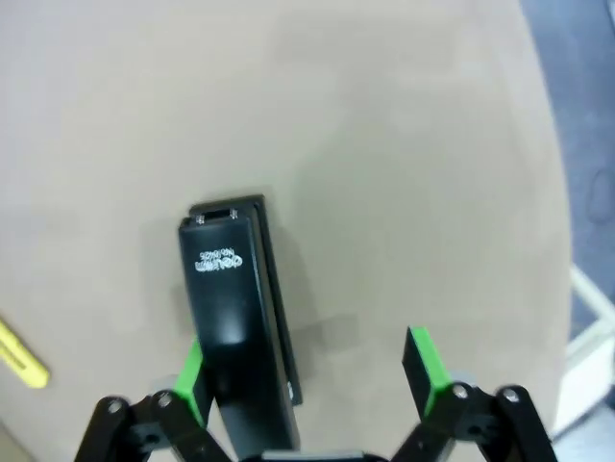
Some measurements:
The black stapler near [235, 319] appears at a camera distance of 12.1cm.
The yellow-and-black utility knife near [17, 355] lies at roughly 15.8cm from the camera.
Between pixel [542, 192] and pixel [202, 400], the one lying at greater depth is pixel [542, 192].
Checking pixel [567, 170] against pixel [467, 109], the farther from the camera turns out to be pixel [567, 170].
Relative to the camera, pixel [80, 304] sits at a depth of 15.8cm.
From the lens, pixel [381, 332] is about 17.2cm away.
